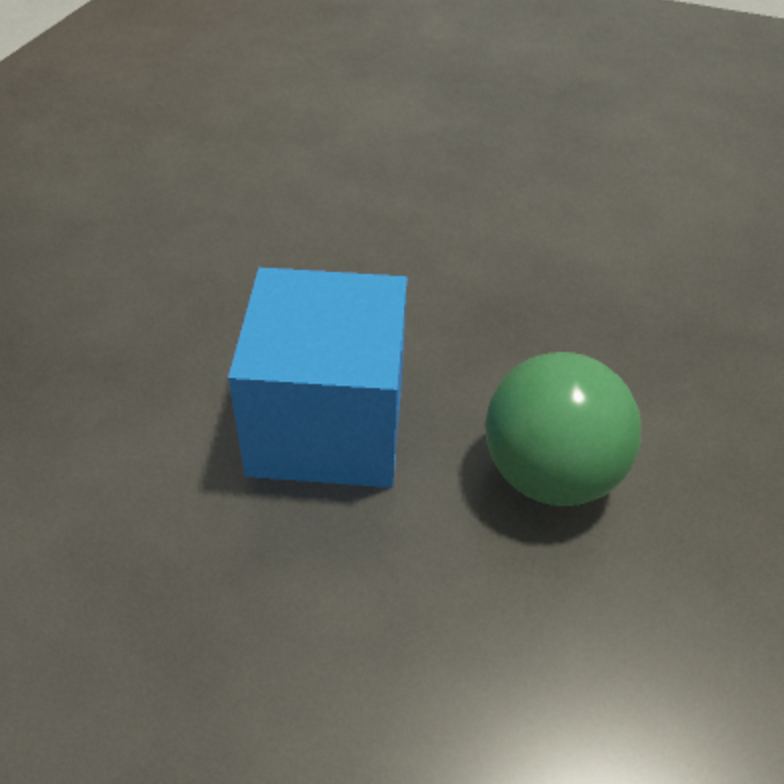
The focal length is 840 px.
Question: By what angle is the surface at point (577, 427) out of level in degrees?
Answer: 38

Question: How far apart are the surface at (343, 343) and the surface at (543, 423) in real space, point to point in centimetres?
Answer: 5.7

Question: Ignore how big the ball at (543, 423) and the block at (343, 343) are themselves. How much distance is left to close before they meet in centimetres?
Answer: 2.5

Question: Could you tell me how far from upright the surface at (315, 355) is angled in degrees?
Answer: 90

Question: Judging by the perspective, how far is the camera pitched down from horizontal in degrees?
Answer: 49

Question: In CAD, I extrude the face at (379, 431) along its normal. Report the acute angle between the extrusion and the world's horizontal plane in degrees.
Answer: 0

